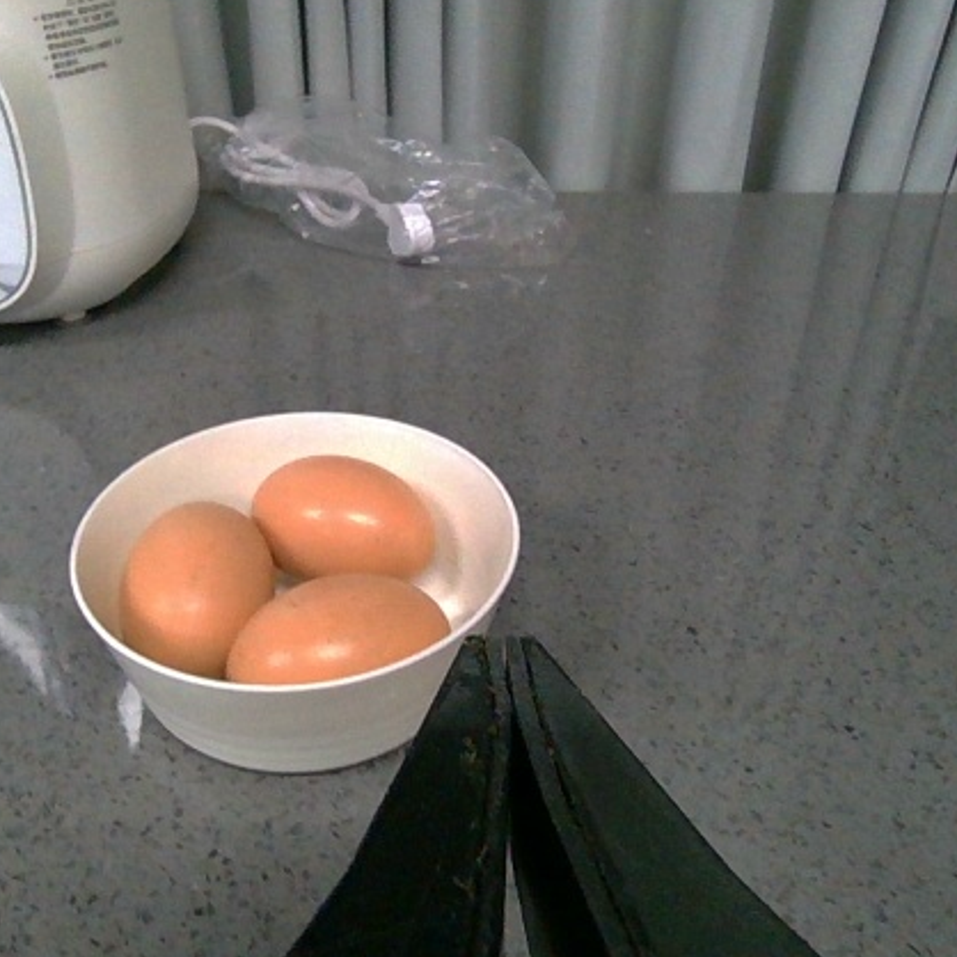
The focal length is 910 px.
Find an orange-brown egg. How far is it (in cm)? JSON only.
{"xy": [335, 513], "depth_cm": 26.1}
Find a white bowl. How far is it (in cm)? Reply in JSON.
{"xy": [319, 726], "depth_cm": 20.7}
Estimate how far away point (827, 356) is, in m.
0.43
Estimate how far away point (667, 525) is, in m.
0.32
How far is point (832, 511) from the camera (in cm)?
32.6
